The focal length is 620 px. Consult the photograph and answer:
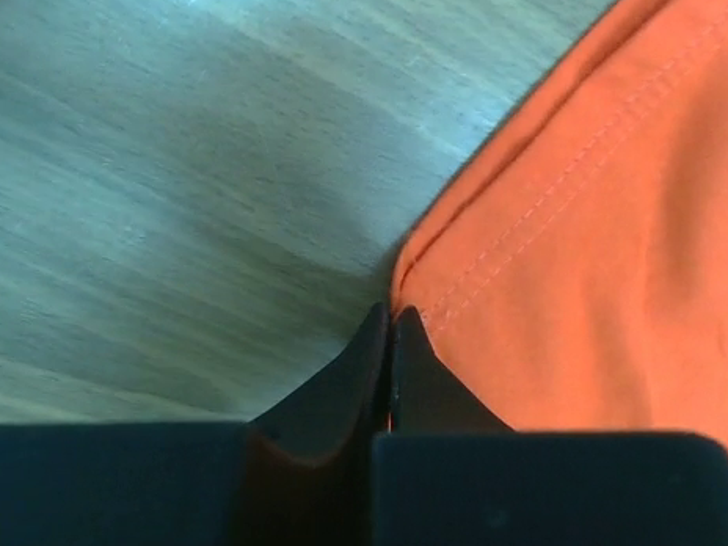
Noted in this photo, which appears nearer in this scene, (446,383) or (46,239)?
(446,383)

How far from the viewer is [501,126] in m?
0.147

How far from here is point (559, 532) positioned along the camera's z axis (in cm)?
3.0

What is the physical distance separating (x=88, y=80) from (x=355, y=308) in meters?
0.077

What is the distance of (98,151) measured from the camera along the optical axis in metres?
0.133

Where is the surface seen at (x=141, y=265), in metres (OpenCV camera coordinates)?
(-0.049, -0.002, 0.143)

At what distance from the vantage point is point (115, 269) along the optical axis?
0.142 meters

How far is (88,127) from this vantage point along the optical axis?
13.2 cm

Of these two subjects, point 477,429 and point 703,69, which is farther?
point 703,69

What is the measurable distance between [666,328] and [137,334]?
0.140 metres

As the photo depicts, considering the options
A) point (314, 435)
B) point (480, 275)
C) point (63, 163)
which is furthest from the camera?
point (480, 275)

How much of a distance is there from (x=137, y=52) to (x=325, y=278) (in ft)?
0.210

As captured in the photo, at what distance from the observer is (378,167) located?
0.476 feet

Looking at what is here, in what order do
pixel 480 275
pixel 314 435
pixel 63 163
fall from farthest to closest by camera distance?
pixel 480 275 → pixel 63 163 → pixel 314 435

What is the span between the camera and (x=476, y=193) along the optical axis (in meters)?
0.151

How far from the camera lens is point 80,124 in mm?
131

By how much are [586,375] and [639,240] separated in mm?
41

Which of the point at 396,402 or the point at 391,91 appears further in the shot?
the point at 391,91

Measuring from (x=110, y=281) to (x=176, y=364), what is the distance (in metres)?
0.025

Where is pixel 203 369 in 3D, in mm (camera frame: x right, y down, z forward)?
(-38, 23, 152)

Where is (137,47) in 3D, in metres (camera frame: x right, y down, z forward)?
(-0.046, -0.046, 0.129)

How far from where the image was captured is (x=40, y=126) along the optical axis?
0.130 metres

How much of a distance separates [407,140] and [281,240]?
3.8 centimetres
